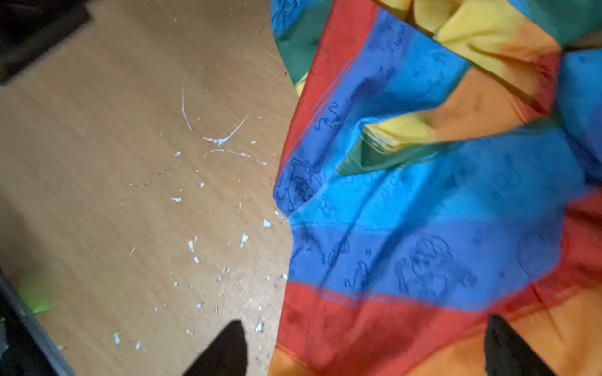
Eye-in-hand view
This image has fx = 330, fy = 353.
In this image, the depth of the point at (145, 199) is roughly 38.2 centimetres.
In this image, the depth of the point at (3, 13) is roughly 17.4 centimetres.
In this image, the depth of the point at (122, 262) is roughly 38.2 centimetres.
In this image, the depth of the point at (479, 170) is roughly 20.6 centimetres.
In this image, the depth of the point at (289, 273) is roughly 31.1 centimetres.
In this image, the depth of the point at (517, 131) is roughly 19.6 centimetres.
